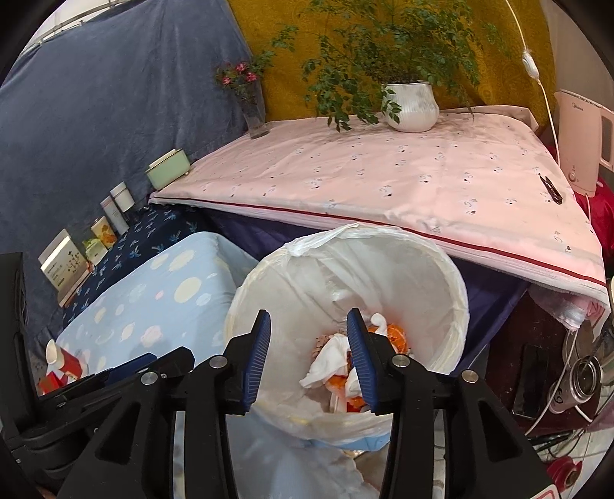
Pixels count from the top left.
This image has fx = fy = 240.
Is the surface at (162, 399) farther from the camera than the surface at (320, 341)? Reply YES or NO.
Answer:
NO.
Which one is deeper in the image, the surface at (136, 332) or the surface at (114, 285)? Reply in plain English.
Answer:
The surface at (114, 285), I'd say.
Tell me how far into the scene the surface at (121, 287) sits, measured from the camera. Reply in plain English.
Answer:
Around 41.7 cm.
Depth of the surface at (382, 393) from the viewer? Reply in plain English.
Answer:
Around 6.6 cm.
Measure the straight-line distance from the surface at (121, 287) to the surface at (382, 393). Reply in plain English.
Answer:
Somewhere around 57.4 cm.
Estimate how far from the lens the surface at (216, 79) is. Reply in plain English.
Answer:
Close to 87.6 cm.
